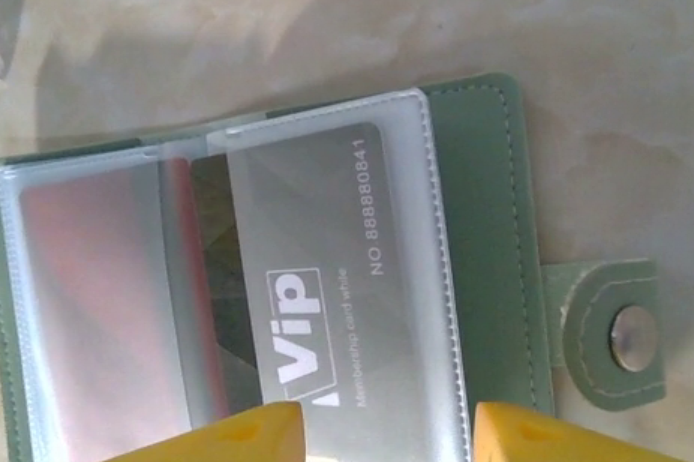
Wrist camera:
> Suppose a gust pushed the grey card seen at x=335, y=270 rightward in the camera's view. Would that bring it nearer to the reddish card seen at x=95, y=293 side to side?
no
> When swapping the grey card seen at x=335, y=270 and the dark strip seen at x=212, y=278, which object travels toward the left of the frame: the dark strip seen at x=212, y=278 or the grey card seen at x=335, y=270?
the grey card
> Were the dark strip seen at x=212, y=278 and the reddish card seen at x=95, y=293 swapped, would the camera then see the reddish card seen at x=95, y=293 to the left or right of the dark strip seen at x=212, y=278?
right
